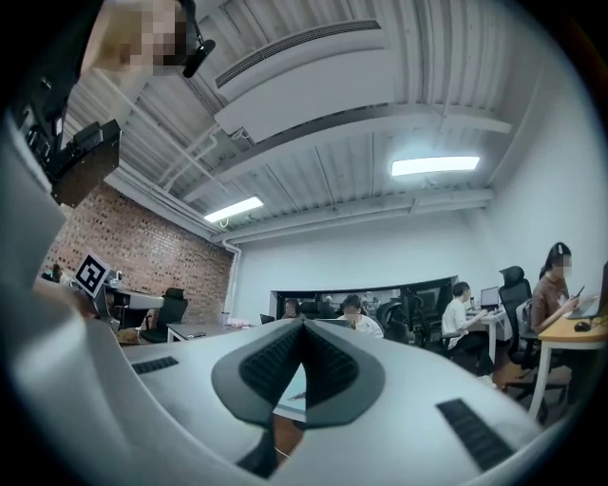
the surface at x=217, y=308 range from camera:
8.8 feet
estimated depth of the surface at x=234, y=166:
4.9 feet
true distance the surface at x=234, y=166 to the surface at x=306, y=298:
7.9 feet
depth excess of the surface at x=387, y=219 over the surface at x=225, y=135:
3.4 feet
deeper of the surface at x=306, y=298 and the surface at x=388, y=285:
The surface at x=306, y=298
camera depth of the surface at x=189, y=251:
7.8 feet
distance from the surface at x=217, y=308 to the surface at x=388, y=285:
11.1 feet
